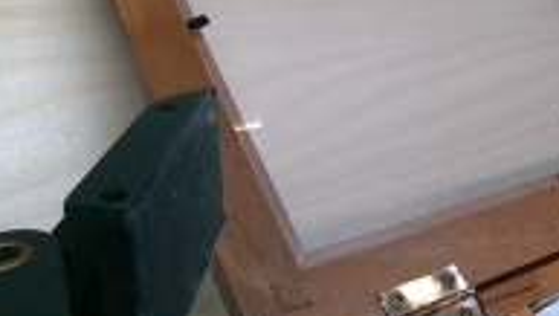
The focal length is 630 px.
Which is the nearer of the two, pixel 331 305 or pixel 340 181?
pixel 331 305

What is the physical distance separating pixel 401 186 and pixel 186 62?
0.091 meters

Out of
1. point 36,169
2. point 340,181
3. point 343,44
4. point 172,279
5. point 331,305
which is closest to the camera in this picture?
point 172,279

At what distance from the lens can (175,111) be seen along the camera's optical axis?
93 millimetres

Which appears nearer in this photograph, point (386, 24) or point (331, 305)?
point (331, 305)

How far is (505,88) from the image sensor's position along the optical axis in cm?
26.1

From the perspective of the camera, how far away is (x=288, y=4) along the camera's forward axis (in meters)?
0.239

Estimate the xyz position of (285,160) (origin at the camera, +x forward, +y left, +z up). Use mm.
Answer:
(207, -2, -1)

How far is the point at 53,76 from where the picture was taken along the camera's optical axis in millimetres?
195

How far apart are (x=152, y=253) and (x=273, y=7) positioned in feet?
0.572

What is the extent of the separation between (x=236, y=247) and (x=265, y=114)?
0.256 feet

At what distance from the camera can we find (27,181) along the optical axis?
180 millimetres

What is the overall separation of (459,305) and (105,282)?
0.099 m

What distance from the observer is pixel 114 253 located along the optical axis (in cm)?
7.2

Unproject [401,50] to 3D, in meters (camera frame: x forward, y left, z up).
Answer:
(0.249, -0.050, 0.044)

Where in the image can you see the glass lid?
(418,47)

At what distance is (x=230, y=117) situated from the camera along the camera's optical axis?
0.543ft

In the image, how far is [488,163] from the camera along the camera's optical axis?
238 mm
